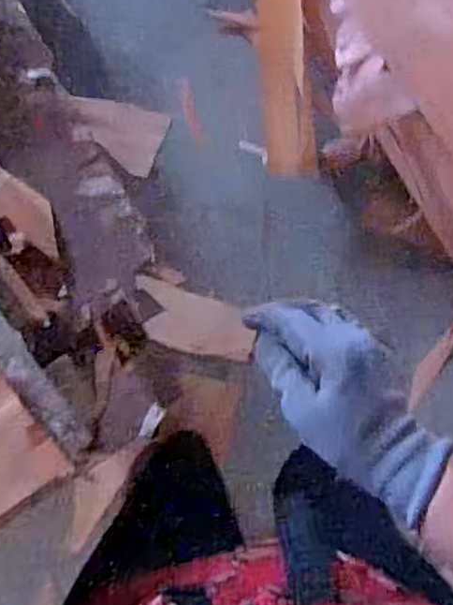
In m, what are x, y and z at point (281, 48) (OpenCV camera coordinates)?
(0.091, -0.433, 1.045)

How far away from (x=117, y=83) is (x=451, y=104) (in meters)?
0.625

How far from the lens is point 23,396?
0.482 metres

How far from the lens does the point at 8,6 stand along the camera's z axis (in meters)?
0.601

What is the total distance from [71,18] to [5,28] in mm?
615

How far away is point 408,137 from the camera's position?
963 mm

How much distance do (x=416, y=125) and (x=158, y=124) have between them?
0.506 meters

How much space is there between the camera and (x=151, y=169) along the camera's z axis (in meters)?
1.247

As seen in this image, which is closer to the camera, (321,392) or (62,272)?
(321,392)

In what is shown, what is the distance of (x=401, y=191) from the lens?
46.57 inches

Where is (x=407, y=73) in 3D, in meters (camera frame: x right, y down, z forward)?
(0.267, -0.338, 0.895)

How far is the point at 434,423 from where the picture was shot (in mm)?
1242

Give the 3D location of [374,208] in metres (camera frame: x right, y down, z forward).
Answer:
(0.285, -0.182, 1.214)

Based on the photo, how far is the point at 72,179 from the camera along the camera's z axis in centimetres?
61.8

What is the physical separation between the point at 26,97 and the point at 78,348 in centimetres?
23.5

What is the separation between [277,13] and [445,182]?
0.393 m

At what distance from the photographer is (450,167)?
0.939 metres

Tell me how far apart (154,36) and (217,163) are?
269 mm

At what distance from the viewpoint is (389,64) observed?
90.1cm
